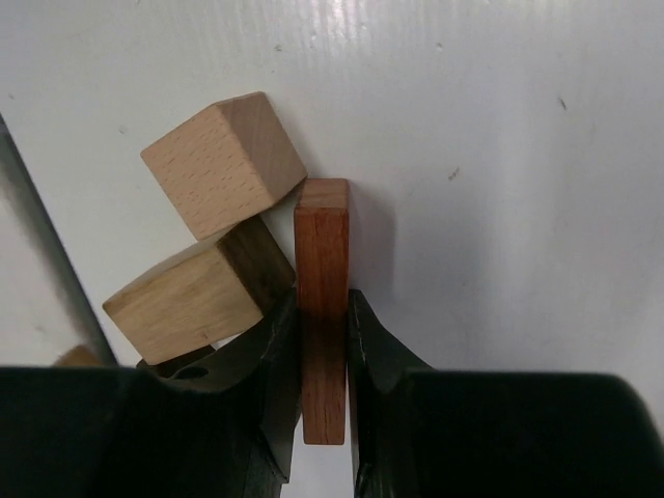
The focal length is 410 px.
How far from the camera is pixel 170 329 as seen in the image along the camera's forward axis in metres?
0.140

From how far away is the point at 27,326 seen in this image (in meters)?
0.202

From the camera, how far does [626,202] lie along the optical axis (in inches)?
4.46

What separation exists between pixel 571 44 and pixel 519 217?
0.047 metres

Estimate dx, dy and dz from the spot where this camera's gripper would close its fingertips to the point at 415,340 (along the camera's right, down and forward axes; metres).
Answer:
(0.033, 0.017, 0.003)

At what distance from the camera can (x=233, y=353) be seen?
0.087 m

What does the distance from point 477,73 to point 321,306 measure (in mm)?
78

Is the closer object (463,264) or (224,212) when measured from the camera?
(224,212)

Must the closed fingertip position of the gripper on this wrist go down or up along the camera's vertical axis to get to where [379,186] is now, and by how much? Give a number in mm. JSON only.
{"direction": "up", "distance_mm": 38}

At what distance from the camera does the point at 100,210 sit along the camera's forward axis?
0.165 m

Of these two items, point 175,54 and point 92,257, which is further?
point 92,257

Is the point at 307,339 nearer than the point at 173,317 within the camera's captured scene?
Yes

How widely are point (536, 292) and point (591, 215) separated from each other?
0.096ft

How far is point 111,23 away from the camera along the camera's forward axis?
130 mm

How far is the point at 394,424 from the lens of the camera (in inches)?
1.23

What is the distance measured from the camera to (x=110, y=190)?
0.522ft

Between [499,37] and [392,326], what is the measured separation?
9.9 centimetres

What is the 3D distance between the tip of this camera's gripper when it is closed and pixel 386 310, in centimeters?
2.3

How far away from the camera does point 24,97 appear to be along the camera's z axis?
0.151m

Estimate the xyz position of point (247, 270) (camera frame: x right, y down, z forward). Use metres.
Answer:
(-0.029, 0.007, 0.129)

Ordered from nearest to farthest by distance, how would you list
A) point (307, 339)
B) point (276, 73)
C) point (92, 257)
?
point (307, 339) → point (276, 73) → point (92, 257)

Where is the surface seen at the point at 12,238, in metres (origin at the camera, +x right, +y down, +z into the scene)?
(-0.144, -0.004, 0.178)

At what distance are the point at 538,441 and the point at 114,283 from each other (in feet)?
0.624

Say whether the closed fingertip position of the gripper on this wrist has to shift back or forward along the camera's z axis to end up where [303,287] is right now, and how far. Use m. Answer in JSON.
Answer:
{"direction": "back", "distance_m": 0.029}

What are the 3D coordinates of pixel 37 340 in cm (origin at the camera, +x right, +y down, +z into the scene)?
(-15.4, 4.8, 20.5)

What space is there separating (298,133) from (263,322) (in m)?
0.061

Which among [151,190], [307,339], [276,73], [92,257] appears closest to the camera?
[307,339]
